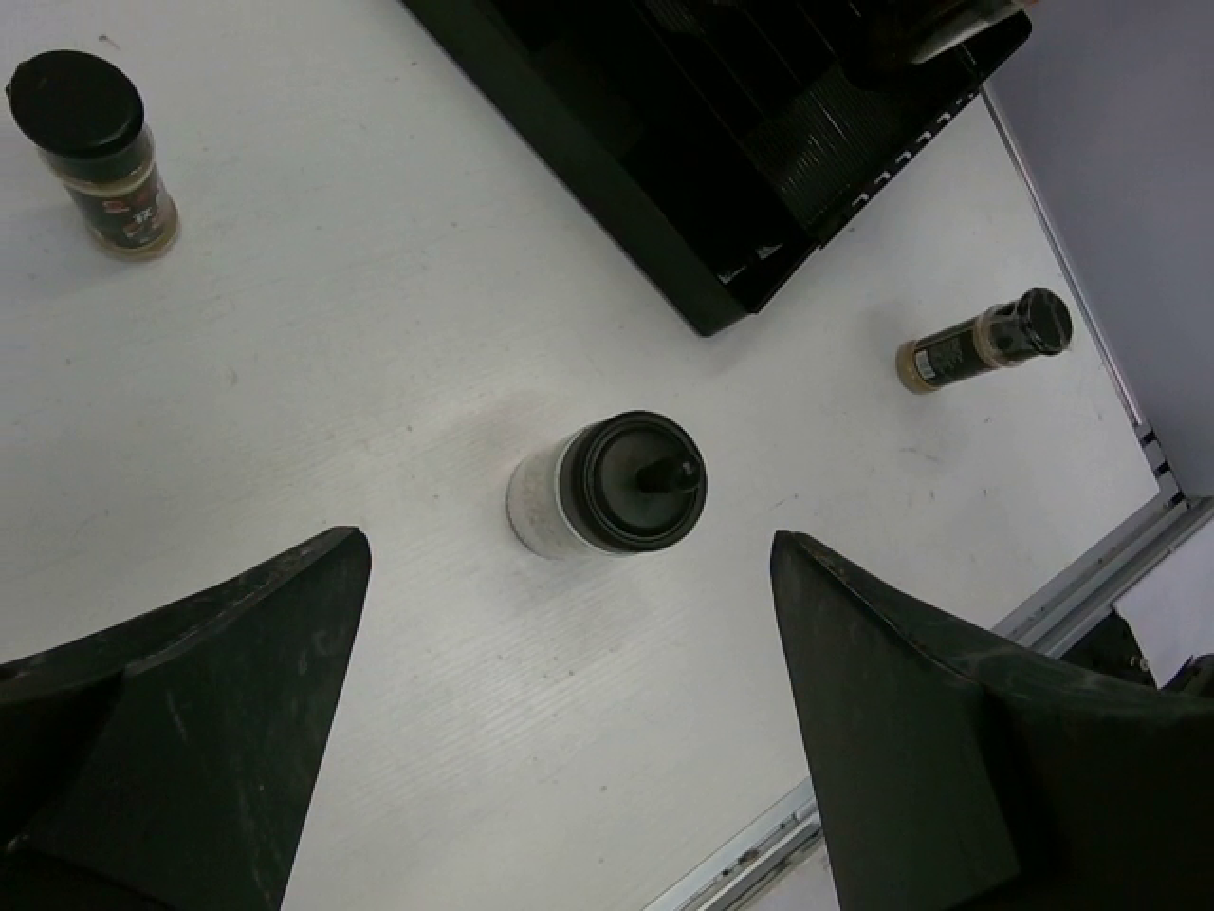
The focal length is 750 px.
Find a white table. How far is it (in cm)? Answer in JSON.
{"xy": [342, 380], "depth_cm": 38.6}
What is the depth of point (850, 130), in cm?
51.6
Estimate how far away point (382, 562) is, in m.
0.381
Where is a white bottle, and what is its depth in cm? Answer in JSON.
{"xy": [607, 484], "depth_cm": 31.3}
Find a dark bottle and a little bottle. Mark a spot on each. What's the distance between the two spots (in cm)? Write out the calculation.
Dark bottle: at (95, 152), depth ≈ 26.6 cm
Little bottle: at (983, 342), depth ≈ 45.9 cm
Difference in the image plane ≈ 42.4 cm
Depth difference = 45.9 − 26.6 = 19.3 cm
Straight-line distance = √(difference in the image plane² + depth difference²) = √(42.4² + 19.3²) = 46.6 cm
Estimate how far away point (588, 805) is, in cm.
40.2
